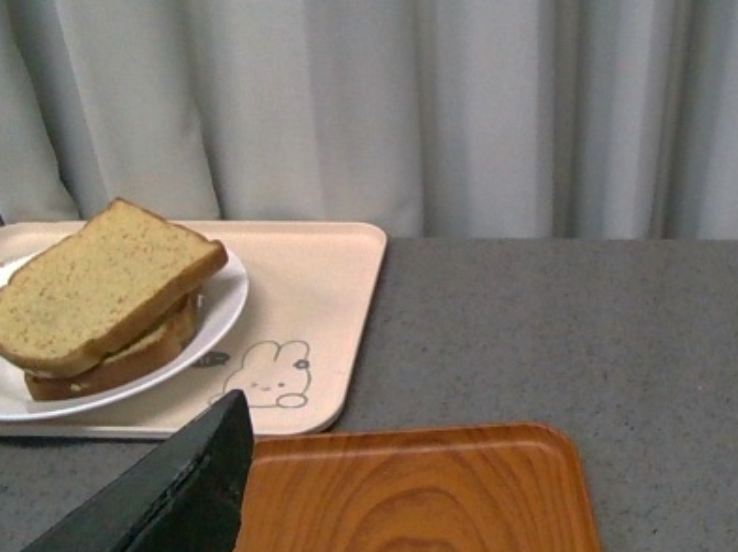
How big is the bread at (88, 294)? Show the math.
Physical size ≈ 14.3 cm
Edge pixels: (3, 356), (184, 227)
Size in pixels = √((184 − 3)² + (356 − 227)²) = 222 px
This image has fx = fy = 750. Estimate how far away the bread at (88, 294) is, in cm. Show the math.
Depth = focal length × physical size ÷ size in pixels = 750 × 14.3 ÷ 222 = 48.3 cm
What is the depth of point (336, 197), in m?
0.683
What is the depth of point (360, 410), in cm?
50.5
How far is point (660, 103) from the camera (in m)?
0.642
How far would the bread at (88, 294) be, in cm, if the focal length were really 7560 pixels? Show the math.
Depth = focal length × physical size ÷ size in pixels = 7560 × 14.3 ÷ 222 = 487.0 cm
